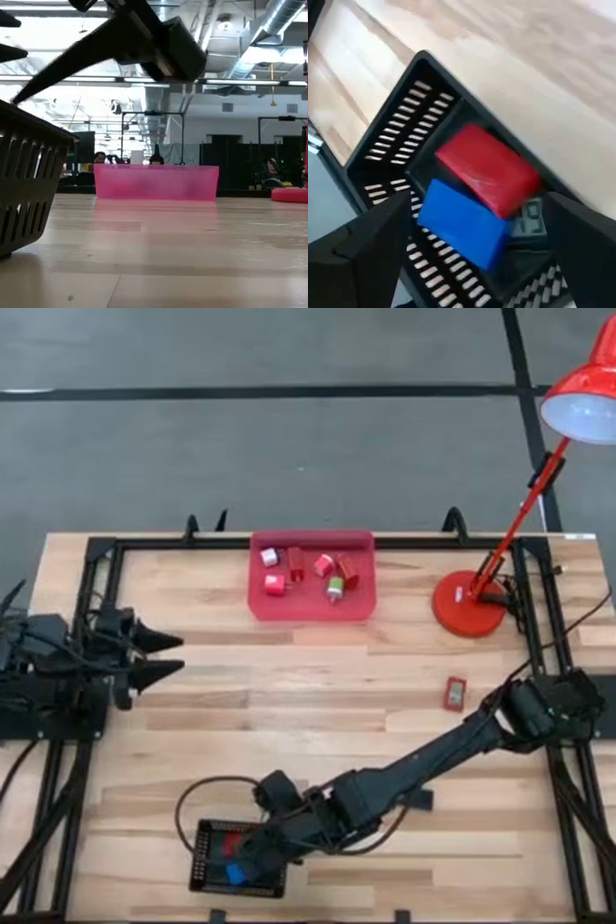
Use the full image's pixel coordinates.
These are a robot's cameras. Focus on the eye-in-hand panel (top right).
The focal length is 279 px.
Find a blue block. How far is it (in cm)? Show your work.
Pixel: (464, 224)
Endpoints: (424, 201), (499, 248)
Apparent span = √((499 - 424)² + (248 - 201)²) = 89 px
Actual span ≈ 6.2 cm
Depth = focal length × actual span / apparent span = 279 × 6.2 / 89 = 19.4 cm
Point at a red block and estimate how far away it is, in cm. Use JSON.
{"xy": [487, 171], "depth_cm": 17.0}
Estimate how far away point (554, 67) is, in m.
0.182
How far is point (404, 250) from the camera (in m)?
0.095
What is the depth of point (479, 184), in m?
0.171
